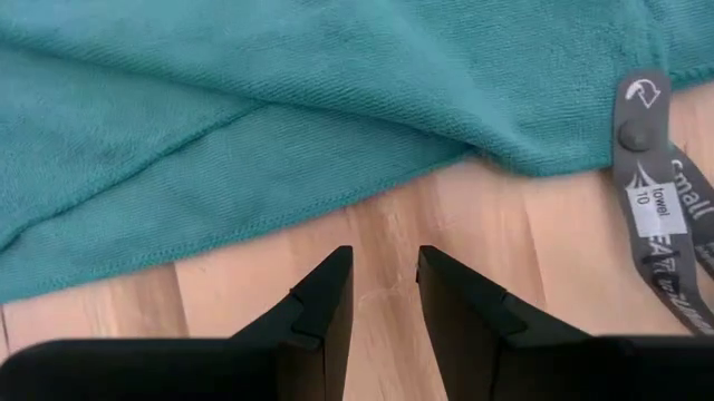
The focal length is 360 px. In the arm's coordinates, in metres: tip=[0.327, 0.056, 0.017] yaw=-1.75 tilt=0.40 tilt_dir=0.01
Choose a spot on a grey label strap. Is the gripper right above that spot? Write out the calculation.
Grey label strap: pixel (658, 191)
Where the gripper would land: (390, 254)
Offset right in the picture ≈ 0.088 m
Offset up in the picture ≈ 0.022 m
Picture right, in the arm's axes = (cos(yaw), sin(yaw)) = (cos(-1.75), sin(-1.75)) = (-0.178, -0.984)
Picture up, in the arm's axes = (-sin(yaw), cos(yaw)) = (0.984, -0.178)
Move = offset right * picture right + offset up * picture up = 0.088 * (-0.178, -0.984) + 0.022 * (0.984, -0.178) = (0.006, -0.091) m
Target = tip + move = (0.327, 0.056) + (0.006, -0.091) = (0.333, -0.035) m
Distance to move = sqrt(0.006^2 + (-0.091)^2) = 0.091 m
Lined up (within 0.02 m)? 0.091 >= 0.02, so no
